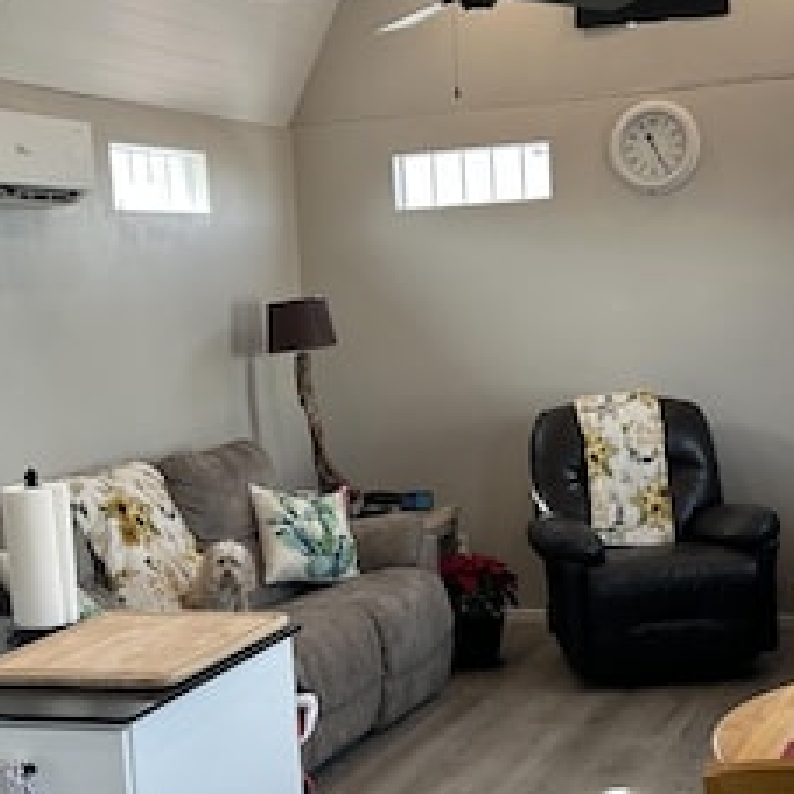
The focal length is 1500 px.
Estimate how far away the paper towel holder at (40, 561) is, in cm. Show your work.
Endpoints: (30, 470), (45, 633)
Actual span ≈ 34.6 cm
Span in the image = √((45 − 30)² + (633 − 470)²) = 164 px
Depth = focal length × actual span / span in the image = 1500 × 34.6 / 164 = 316.5 cm
